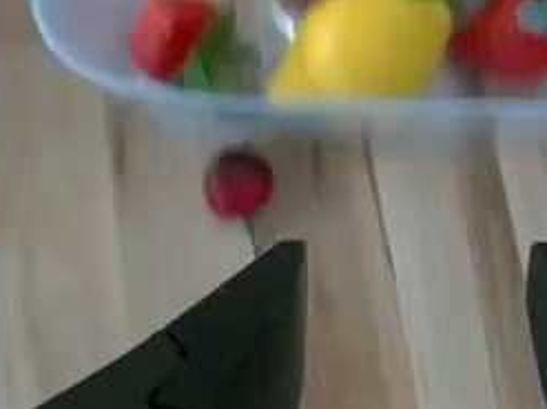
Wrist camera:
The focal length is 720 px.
How wide do my fingers need to spread to hold the small dark red fruit @ (240, 173) (cm)? A rough figure will do. Leave out the unit.
2
From the camera, how far is the small dark red fruit @ (240, 173) (cm)? A rough figure will do. Leave out the unit.
22
